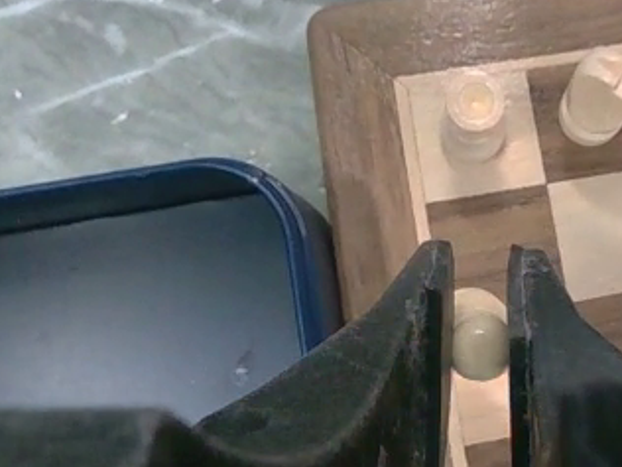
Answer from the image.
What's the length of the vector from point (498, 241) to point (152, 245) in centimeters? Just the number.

9.5

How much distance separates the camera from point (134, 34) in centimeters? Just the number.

25.7

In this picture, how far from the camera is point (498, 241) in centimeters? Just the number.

20.9

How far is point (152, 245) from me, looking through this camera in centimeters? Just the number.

24.7

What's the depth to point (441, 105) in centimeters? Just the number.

21.5

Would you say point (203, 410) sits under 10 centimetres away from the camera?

No

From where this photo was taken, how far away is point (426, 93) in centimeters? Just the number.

21.6

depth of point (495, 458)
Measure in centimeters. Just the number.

20.4

